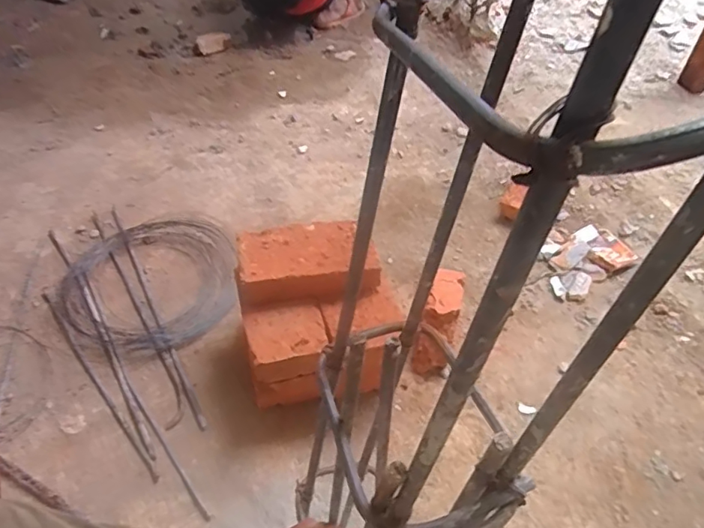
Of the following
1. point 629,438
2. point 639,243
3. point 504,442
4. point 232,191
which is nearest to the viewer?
point 504,442

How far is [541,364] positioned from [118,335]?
2.220 feet

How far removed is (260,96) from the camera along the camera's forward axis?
54.26 inches

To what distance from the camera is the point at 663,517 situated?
68.9 cm

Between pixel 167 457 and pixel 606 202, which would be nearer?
pixel 167 457

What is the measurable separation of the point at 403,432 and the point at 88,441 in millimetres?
456

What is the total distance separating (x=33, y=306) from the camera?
87.7cm

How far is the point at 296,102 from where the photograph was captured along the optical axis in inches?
53.11

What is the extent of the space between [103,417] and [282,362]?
1.002 ft

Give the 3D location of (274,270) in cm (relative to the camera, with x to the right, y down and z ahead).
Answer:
(-10.6, 0.9, 69.4)

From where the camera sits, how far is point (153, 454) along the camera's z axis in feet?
2.333

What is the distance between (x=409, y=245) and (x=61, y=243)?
2.232 ft

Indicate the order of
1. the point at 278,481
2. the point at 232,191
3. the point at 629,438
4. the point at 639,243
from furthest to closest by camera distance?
the point at 232,191 > the point at 639,243 > the point at 629,438 > the point at 278,481

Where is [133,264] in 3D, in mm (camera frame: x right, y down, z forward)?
(-409, 1, 949)

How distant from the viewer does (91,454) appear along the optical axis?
716 millimetres

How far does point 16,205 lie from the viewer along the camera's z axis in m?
1.046

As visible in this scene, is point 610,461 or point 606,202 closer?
point 610,461

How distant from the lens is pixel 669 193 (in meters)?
1.106

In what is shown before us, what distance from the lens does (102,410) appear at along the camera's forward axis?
0.749 metres

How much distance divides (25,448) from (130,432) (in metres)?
0.149

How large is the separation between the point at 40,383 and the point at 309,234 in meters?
0.479

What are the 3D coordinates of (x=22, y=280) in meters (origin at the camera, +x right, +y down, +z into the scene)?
(-0.601, 0.029, 0.907)
